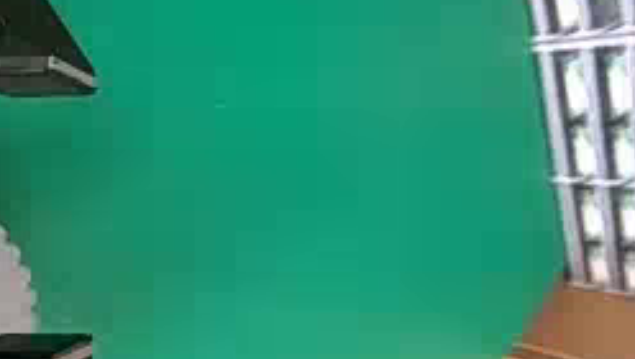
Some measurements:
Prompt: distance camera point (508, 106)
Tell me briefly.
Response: Depth: 56.4 cm.

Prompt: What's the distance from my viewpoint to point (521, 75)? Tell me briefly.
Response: About 57.8 cm from the camera.

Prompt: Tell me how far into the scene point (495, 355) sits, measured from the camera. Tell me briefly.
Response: About 58.7 cm.

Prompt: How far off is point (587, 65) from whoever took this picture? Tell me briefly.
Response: Roughly 55.8 cm.

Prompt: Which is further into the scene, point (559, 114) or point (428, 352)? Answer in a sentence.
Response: Point (559, 114) is further away.

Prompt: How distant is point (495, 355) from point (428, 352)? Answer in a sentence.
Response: They're about 13.3 cm apart.

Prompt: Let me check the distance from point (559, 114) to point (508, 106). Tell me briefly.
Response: Best guess: 8.3 cm.

